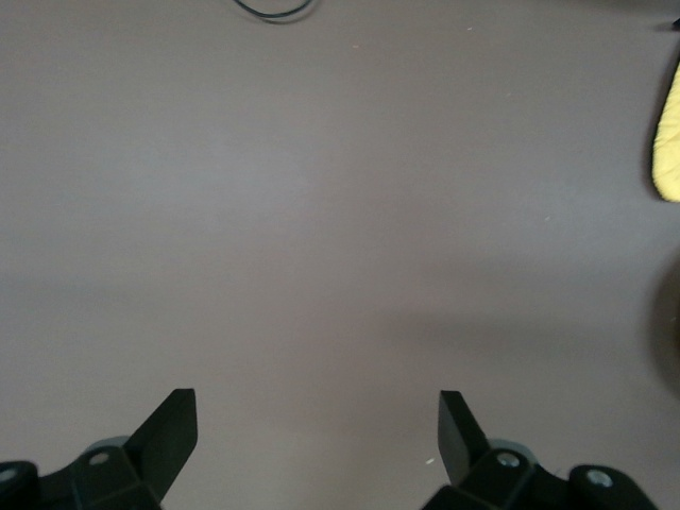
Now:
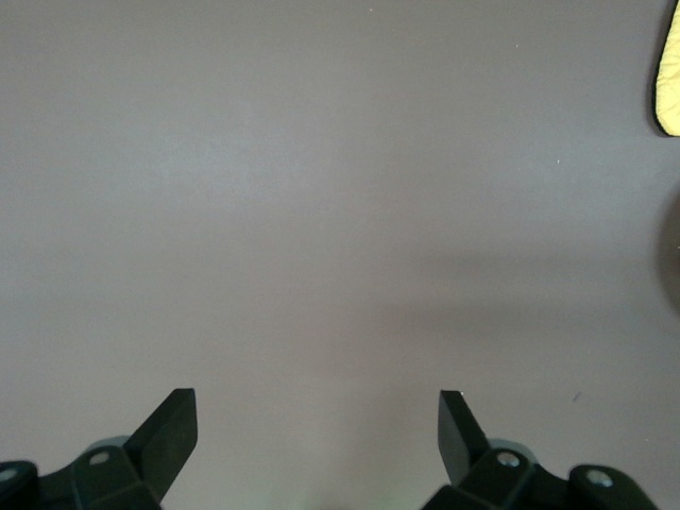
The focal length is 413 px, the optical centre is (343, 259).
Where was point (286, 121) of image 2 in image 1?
[258, 157]
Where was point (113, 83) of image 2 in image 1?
[79, 104]
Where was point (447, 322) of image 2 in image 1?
[419, 383]
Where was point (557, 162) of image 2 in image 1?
[545, 219]
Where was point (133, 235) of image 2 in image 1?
[88, 265]
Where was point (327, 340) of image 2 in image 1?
[288, 393]
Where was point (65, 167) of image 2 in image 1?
[21, 188]
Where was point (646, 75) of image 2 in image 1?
[644, 135]
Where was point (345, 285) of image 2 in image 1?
[311, 335]
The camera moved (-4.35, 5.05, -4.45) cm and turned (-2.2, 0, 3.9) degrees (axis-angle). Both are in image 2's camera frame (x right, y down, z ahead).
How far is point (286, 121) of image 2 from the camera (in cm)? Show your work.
Same point in image 1: (258, 157)
Lens distortion: small
Without the rotation = (258, 157) rotated by (2.2, 0, -3.9) degrees = (250, 146)
Parallax in x = 250 - 286 = -36 px
Pixels from centre = 250 - 343 = -93 px
Depth = (focal length * move right - pixels from centre * move ahead) / parallax = (413 * (-4.35) - (-93) * (-4.45)) / (-36) = (-1796.55 - 413.85) / (-36) = -2210.4 / (-36) = 61.4 cm
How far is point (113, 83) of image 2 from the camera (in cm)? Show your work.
Same point in image 1: (79, 104)
Lens distortion: small
Without the rotation = (79, 104) rotated by (2.2, 0, -3.9) degrees = (65, 104)
Parallax in x = 65 - 113 = -48 px
Pixels from centre = 65 - 343 = -278 px
Depth = (focal length * move right - pixels from centre * move ahead) / parallax = (413 * (-4.35) - (-278) * (-4.45)) / (-48) = (-1796.55 - 1237.1) / (-48) = -3033.65 / (-48) = 63.2 cm
